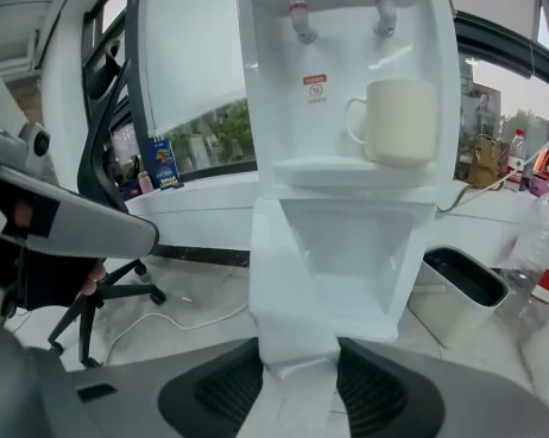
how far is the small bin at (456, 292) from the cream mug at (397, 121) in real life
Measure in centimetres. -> 39.7 centimetres
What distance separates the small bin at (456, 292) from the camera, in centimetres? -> 26.0 centimetres
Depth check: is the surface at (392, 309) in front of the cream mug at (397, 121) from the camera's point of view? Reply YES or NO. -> NO
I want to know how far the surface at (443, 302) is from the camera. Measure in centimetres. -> 29.6 centimetres
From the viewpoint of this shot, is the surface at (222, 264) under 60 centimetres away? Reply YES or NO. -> NO
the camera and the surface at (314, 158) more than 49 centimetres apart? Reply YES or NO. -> NO
